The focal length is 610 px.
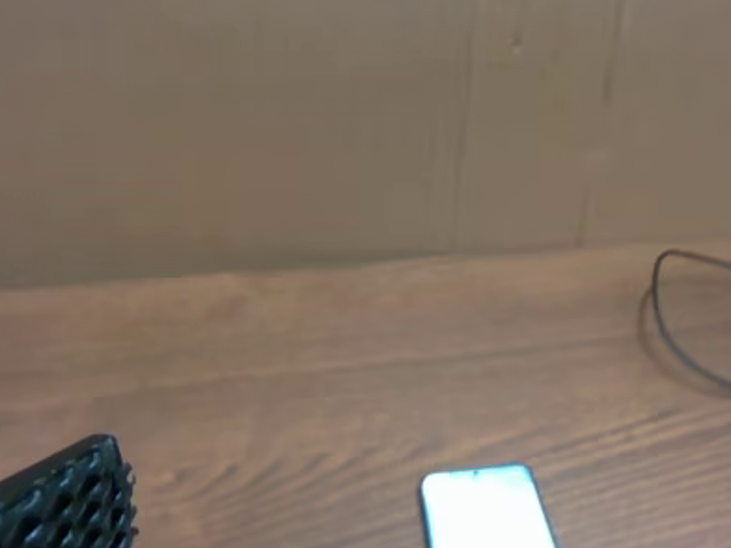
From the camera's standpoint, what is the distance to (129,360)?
1.731 ft

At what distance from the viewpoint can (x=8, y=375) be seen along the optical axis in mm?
518

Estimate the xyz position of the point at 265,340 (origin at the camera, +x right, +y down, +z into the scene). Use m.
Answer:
(-0.086, 0.058, 0.545)

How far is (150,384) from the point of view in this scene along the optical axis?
1.648ft

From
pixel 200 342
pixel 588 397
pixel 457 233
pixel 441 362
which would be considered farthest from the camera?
pixel 457 233

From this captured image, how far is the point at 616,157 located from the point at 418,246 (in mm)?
230

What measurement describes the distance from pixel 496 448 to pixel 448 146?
0.30 meters

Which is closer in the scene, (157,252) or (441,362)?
(441,362)

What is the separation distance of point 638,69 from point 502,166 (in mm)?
162

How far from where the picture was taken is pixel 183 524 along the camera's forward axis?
394 mm

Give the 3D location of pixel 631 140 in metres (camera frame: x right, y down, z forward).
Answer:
(0.278, -0.139, 0.607)

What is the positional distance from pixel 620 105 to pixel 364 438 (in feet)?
1.35

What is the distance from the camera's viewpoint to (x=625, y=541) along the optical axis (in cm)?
36.5

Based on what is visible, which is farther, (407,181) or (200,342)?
(407,181)

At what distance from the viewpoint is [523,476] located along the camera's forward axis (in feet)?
1.31

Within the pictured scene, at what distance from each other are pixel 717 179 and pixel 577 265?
7.62 inches

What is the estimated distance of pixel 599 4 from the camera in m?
0.53

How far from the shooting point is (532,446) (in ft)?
1.42

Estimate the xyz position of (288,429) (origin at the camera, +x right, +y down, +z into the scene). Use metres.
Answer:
(-0.055, 0.114, 0.455)

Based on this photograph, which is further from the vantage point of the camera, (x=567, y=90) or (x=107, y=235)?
(x=107, y=235)

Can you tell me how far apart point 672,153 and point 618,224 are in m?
0.10

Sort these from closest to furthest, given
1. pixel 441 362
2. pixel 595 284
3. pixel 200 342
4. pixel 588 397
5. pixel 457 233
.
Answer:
pixel 588 397 < pixel 441 362 < pixel 200 342 < pixel 595 284 < pixel 457 233

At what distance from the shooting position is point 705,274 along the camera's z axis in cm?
61.0
